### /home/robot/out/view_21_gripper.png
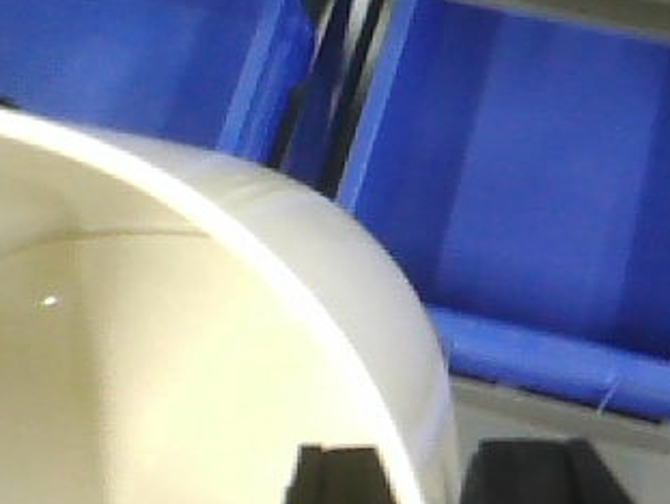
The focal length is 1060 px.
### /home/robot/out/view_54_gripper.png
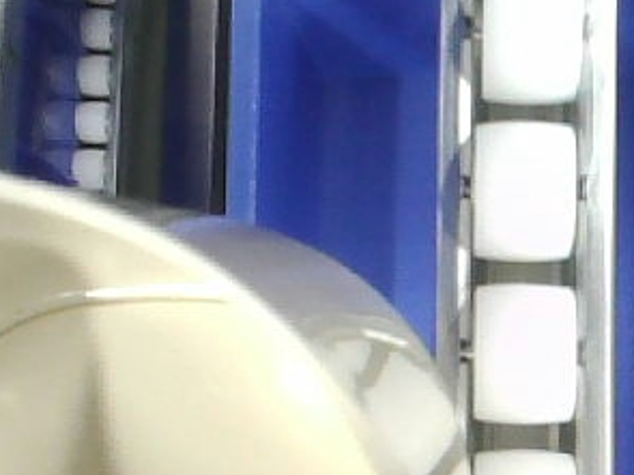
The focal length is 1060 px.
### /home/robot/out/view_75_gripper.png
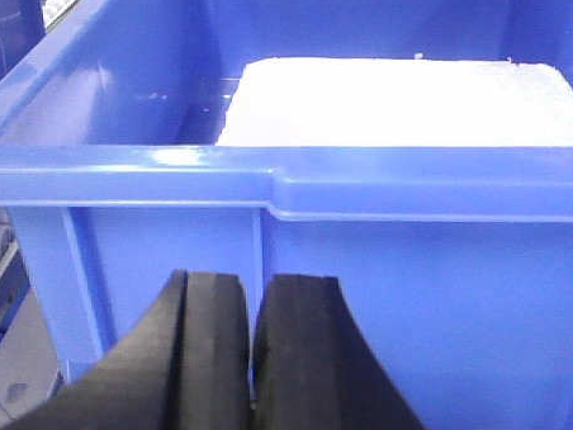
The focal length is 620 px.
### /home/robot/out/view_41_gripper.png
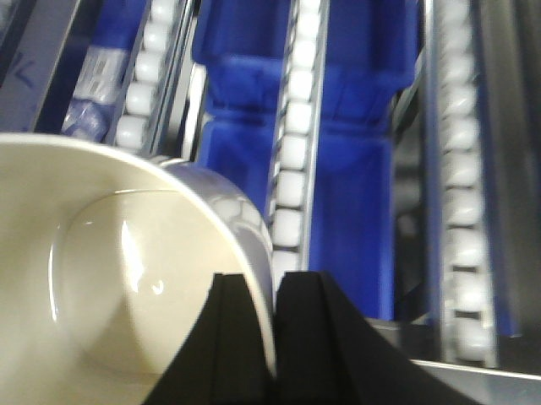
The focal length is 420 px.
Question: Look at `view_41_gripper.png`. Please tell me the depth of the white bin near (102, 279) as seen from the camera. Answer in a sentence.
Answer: The camera is 172 mm from the white bin near (102, 279).

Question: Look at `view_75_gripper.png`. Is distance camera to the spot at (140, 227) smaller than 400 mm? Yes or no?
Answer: Yes

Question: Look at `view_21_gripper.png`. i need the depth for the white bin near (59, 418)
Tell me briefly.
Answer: 175 mm or so.

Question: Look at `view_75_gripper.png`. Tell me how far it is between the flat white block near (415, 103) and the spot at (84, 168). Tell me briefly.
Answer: ~299 mm

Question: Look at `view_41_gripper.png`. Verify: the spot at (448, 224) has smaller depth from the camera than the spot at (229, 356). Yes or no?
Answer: No

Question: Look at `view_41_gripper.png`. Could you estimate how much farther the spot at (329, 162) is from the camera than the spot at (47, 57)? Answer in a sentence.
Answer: I'd say 508 mm.

